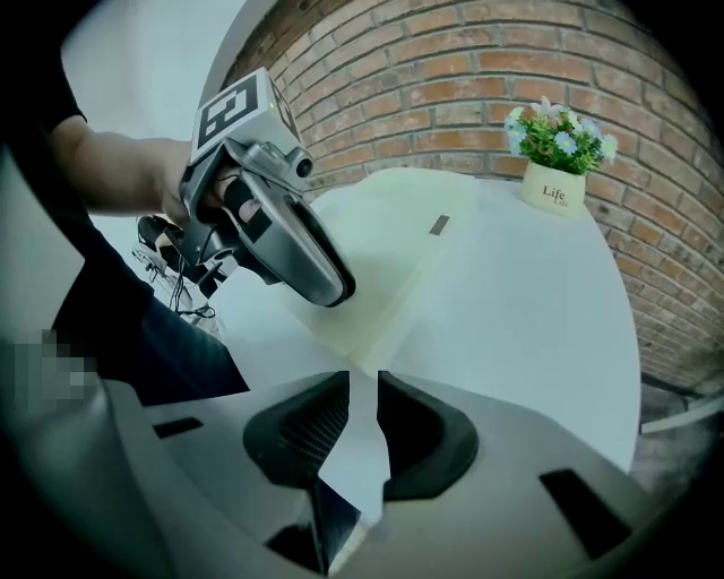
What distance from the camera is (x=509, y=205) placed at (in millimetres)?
248

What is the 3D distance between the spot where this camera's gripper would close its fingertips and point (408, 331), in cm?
8.8

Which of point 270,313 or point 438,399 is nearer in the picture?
point 438,399

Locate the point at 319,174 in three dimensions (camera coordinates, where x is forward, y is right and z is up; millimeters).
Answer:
(614, -185, 476)

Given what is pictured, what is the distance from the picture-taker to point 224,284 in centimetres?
42.3

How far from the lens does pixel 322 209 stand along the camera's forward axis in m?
0.500

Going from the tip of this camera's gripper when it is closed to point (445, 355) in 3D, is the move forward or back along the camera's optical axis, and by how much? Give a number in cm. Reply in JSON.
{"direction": "forward", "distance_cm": 4.1}

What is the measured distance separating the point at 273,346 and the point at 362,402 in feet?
0.487

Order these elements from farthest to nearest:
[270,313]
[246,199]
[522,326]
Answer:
[270,313] → [522,326] → [246,199]

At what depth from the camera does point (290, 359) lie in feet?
0.648

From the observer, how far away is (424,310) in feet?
0.606

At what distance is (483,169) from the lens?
32.2cm

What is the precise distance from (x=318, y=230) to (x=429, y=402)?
0.156 m

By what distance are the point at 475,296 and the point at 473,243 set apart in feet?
0.311

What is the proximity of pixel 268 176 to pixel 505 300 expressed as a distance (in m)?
0.249

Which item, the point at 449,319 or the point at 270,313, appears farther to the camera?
the point at 270,313

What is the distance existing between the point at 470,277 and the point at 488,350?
0.298 feet

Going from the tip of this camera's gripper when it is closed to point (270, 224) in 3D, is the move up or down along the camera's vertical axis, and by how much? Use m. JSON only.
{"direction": "up", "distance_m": 0.095}

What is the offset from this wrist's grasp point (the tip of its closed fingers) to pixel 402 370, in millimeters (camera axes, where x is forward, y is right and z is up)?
(47, 43, -23)

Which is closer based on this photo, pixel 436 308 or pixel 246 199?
pixel 246 199

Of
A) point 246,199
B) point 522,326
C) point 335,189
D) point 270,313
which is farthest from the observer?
point 335,189

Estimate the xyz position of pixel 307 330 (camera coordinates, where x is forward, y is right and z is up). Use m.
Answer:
(0.218, -0.076, -0.053)

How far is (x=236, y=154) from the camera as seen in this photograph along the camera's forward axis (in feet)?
0.273

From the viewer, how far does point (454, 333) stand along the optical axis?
6.22 inches

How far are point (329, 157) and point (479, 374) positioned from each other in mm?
724

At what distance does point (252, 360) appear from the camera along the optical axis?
0.213 meters

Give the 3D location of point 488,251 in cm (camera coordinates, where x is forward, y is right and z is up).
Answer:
(20.3, 16.9, 5.3)
